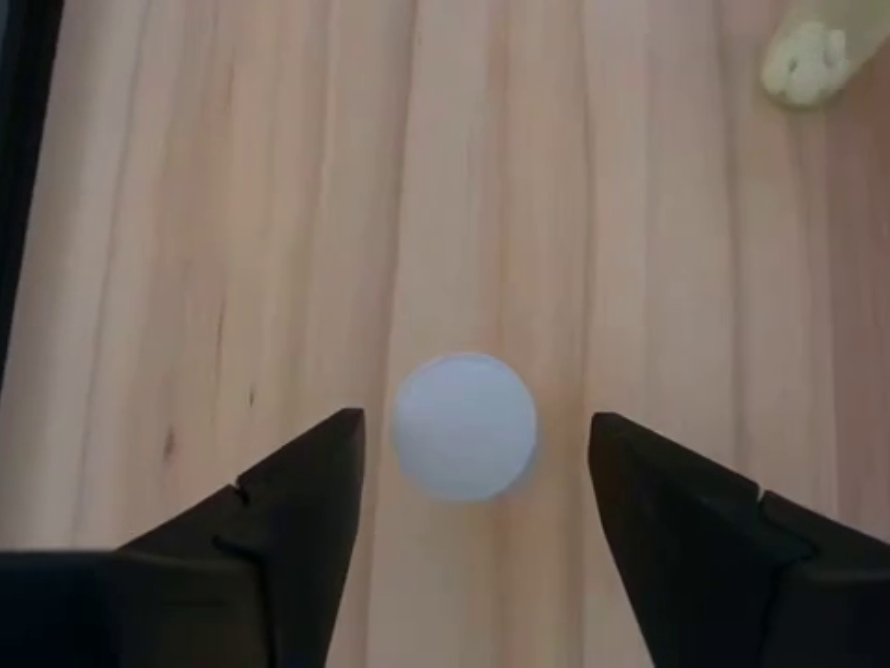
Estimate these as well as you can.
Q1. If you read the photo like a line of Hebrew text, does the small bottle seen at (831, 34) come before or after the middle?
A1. before

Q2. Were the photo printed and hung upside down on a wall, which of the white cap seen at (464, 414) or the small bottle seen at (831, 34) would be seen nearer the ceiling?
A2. the white cap

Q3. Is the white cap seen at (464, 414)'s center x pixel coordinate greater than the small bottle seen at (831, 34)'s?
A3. no

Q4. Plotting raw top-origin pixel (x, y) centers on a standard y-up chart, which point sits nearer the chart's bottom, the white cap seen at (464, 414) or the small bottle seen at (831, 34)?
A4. the small bottle

